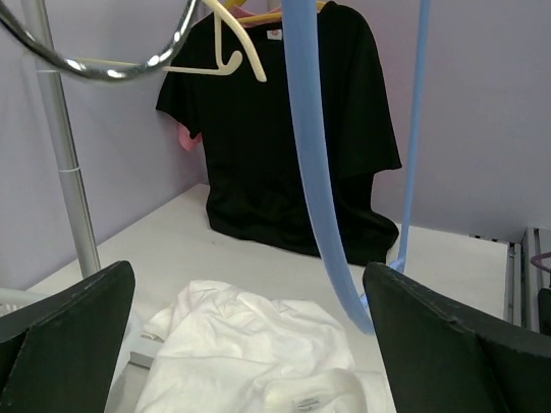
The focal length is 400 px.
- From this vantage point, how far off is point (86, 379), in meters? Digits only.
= 0.102
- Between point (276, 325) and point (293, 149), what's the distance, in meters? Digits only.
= 0.356
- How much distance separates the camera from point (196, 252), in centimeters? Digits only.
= 74.1
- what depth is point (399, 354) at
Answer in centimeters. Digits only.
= 11.7
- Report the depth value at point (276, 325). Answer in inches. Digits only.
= 20.6
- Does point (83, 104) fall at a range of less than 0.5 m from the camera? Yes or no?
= no
